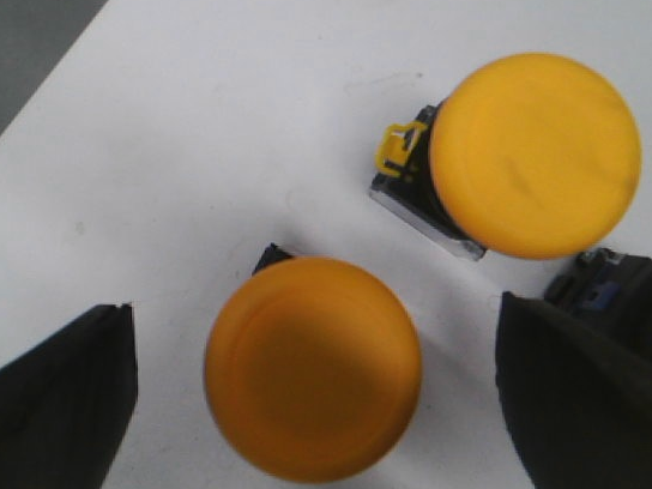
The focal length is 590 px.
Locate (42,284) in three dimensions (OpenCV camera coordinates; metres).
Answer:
(-0.083, 0.012, 0.173)

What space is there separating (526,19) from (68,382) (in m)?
0.17

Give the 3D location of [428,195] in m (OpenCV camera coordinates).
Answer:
(0.025, -0.012, 0.144)

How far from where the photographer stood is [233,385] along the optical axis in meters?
0.10

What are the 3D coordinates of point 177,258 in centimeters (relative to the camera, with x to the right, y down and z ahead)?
(-4.4, 0.4, 17.6)

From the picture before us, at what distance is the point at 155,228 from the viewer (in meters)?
0.18

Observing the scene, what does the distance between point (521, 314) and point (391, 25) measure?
0.11 meters

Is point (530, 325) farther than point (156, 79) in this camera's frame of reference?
No

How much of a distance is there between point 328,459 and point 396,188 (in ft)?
0.23

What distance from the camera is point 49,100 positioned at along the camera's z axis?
0.17 metres

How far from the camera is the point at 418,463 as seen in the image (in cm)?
18.2

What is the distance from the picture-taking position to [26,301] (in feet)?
0.57

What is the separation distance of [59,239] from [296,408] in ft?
0.35

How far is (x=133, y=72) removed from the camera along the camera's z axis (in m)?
0.17

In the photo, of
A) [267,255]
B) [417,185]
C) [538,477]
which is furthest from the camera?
[267,255]

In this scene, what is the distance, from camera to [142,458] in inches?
6.91

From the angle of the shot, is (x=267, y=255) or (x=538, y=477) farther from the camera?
(x=267, y=255)

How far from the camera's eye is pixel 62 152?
0.570 feet

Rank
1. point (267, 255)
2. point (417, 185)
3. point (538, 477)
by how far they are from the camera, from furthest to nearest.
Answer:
point (267, 255), point (417, 185), point (538, 477)

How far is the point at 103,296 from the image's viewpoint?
175 millimetres

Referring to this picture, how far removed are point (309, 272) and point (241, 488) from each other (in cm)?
10.1

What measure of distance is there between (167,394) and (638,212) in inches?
6.09

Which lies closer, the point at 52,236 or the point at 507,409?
the point at 507,409
